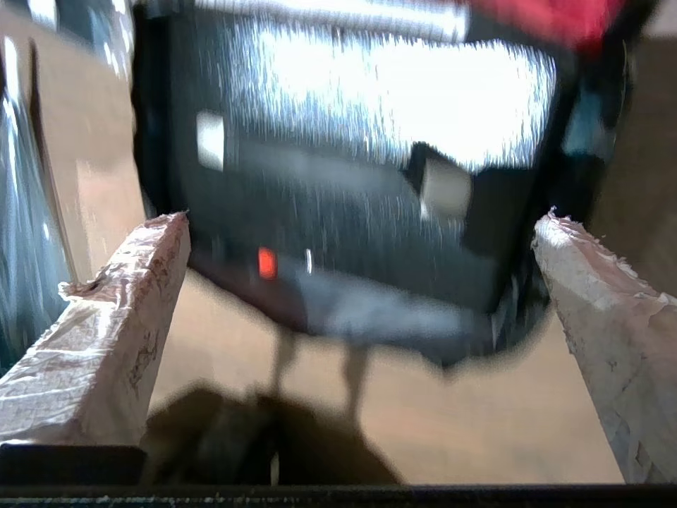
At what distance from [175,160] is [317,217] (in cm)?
11.7

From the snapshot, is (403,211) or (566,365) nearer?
(403,211)

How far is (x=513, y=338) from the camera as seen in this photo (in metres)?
0.289

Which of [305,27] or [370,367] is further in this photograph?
[370,367]

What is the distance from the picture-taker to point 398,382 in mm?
527

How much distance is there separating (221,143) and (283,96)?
60mm

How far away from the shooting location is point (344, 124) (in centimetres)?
26.9

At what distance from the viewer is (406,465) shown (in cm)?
56.8

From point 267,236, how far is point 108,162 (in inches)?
14.51

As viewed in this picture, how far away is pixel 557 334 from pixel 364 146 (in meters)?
0.297

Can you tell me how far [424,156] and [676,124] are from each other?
23.5 centimetres

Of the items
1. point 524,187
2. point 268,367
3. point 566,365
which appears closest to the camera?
point 524,187

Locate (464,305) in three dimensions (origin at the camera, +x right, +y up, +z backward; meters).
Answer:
(0.080, -0.033, -0.294)

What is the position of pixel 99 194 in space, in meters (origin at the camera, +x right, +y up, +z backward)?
(-0.326, 0.081, -0.604)

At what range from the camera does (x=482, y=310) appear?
290 millimetres

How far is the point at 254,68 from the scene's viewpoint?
0.900 ft

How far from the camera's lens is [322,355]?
0.556 meters

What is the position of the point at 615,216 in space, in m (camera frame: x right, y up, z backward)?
(0.235, 0.032, -0.390)

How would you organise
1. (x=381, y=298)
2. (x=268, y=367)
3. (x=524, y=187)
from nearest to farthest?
(x=524, y=187), (x=381, y=298), (x=268, y=367)

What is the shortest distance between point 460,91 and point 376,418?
0.430 m

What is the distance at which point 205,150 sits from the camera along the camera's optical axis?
1.032ft

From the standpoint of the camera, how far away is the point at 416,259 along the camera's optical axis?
0.291 metres

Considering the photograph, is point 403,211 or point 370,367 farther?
point 370,367
